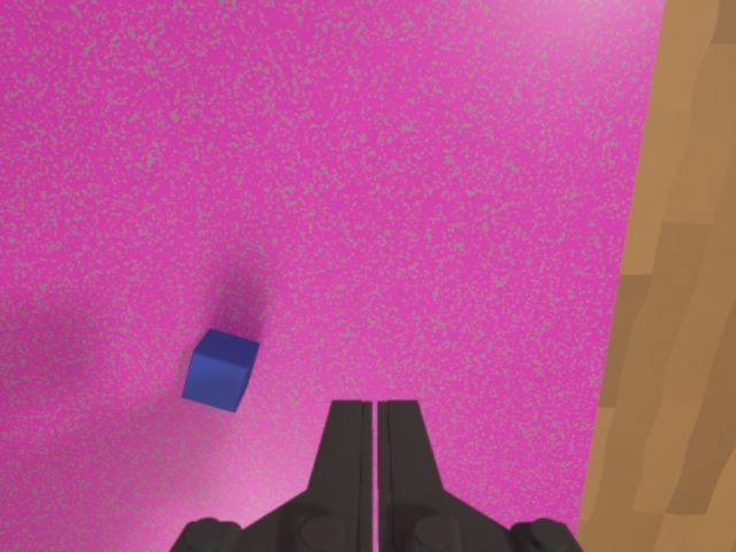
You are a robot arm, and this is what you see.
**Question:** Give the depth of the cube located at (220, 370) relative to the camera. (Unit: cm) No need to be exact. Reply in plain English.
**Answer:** The camera is separated from the cube located at (220, 370) by 22 cm.

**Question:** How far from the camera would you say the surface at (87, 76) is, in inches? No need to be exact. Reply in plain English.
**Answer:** From the lens, the surface at (87, 76) is about 8 in away.

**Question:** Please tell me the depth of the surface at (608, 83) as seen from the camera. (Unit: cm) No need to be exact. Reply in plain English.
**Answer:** The surface at (608, 83) sits 20 cm from the camera.

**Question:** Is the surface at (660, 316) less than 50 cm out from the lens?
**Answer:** Yep.

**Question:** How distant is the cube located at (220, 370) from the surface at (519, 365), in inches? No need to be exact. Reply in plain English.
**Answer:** Taking depth into account, the surface at (519, 365) and the cube located at (220, 370) are 6 in apart.

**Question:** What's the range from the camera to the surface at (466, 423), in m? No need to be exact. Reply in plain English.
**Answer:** The z-distance from the camera to the surface at (466, 423) is 0.26 m.

